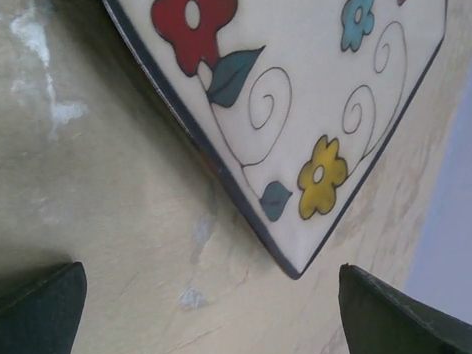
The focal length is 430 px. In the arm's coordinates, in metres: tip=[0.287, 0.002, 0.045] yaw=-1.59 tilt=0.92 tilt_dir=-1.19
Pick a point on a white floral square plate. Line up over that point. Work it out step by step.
White floral square plate: at (285, 49)
Spot straight below the gripper: (135, 232)
Offset right in the picture ~ 0.078 m
Offset up in the picture ~ 0.061 m
Picture right, in the arm's axes = (cos(yaw), sin(yaw)) = (cos(-1.59), sin(-1.59)) = (-0.019, -1.000)
Picture up, in the arm's axes = (-sin(yaw), cos(yaw)) = (1.000, -0.019)
Move = offset right * picture right + offset up * picture up = 0.078 * (-0.019, -1.000) + 0.061 * (1.000, -0.019) = (0.060, -0.079) m
Target = tip + move = (0.287, 0.002) + (0.060, -0.079) = (0.347, -0.077) m
Distance to move = sqrt(0.060**2 + (-0.079)**2) = 0.099 m
Lined up before moving (within 0.02 m)? 0.099 >= 0.02, so no
